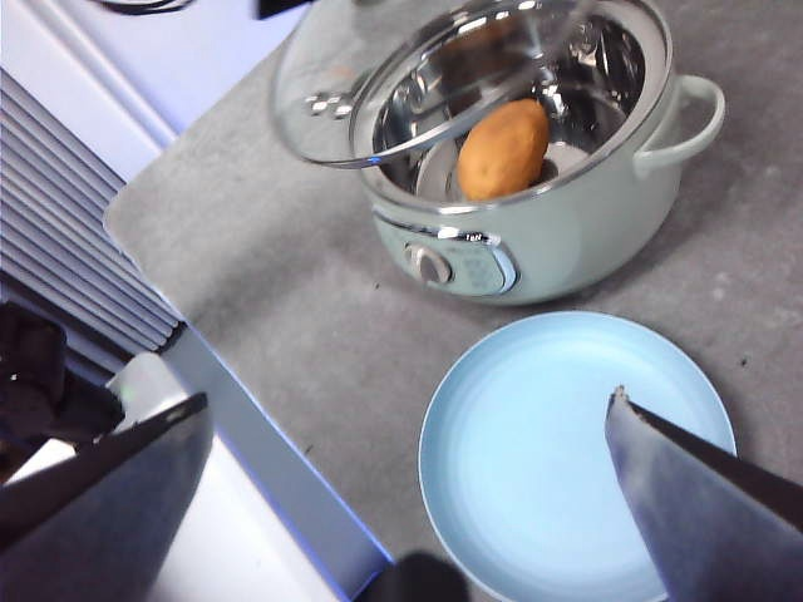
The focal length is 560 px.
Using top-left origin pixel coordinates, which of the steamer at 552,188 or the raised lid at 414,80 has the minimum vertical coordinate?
The raised lid
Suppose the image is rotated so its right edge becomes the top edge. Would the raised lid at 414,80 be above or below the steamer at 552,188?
Below
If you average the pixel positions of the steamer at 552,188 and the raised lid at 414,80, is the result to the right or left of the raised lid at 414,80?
Right
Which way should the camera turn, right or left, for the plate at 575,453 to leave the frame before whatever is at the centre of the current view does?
Left
